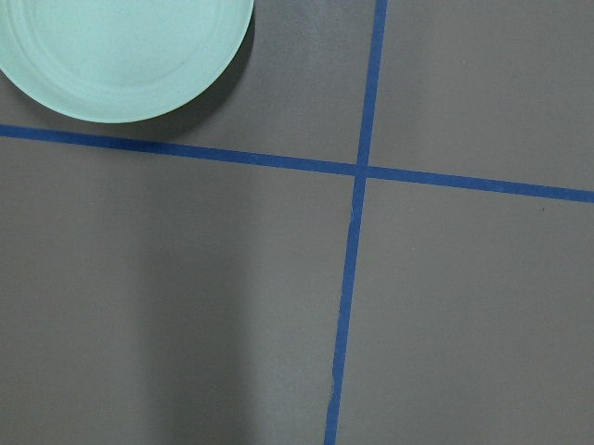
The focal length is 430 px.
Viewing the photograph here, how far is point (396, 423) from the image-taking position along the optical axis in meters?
0.386

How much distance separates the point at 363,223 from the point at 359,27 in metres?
0.174

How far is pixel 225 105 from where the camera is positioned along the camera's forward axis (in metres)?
0.376

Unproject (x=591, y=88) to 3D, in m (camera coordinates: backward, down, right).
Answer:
(-0.383, -0.119, 0.265)

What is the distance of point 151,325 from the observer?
1.244 feet

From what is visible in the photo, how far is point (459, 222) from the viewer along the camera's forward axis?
1.257 ft

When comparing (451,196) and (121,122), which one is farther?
(451,196)

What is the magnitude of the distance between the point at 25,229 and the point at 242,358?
0.730ft

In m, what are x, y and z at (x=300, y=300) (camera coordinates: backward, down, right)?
(-0.382, 0.071, 0.003)

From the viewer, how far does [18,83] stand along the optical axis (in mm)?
344

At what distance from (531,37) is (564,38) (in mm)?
31

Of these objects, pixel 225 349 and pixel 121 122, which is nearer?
pixel 121 122

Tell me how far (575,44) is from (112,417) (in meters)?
0.532

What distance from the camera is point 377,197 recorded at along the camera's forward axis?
38.1 cm

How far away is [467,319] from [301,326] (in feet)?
0.491

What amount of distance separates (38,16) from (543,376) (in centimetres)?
54.8

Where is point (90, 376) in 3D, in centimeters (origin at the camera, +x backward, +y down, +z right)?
(-37.9, 13.9, -18.4)

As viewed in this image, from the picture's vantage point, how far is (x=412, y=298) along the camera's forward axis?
1.259ft

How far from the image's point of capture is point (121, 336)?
0.379 metres

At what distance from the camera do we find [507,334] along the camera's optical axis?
38.6 centimetres
